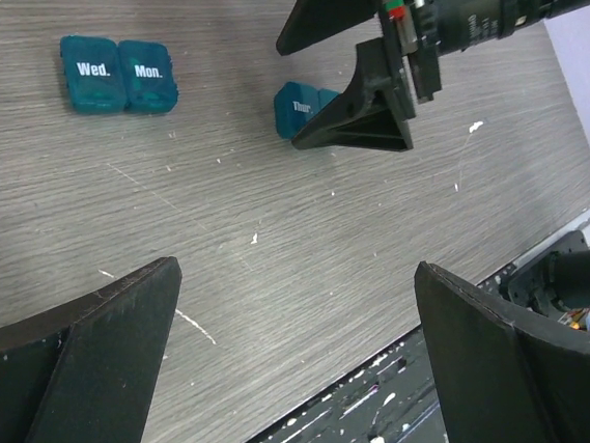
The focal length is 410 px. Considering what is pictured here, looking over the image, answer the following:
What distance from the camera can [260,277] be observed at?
273 millimetres

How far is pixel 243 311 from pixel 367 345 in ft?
0.349

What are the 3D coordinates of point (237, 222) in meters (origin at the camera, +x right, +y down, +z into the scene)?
(-0.038, 0.001, 0.272)

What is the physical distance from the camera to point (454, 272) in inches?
14.89

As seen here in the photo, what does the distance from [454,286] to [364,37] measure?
0.327 meters

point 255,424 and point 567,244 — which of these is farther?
point 567,244

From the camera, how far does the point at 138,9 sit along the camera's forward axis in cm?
26.6

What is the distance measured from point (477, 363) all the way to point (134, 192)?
20.7cm

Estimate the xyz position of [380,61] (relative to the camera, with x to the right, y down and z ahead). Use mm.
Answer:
(36, -68, 173)

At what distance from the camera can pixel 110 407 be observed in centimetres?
9.7

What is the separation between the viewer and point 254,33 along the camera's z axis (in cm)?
31.2

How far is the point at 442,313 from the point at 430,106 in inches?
13.30

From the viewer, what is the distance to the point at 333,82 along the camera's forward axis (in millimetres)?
345

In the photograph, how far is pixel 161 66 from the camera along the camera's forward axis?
0.241 m

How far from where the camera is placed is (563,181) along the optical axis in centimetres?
53.5

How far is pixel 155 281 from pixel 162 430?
13.9cm

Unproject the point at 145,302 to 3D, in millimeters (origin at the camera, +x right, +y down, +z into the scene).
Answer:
(-43, 24, 119)

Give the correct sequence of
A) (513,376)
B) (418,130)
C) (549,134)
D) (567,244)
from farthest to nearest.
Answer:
(549,134), (567,244), (418,130), (513,376)

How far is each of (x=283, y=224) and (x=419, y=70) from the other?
0.442 feet

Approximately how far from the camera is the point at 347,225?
32.2 centimetres

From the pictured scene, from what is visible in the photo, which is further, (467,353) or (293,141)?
(293,141)

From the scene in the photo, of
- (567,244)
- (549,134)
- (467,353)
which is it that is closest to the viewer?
(467,353)

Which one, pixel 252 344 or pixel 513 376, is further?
pixel 252 344
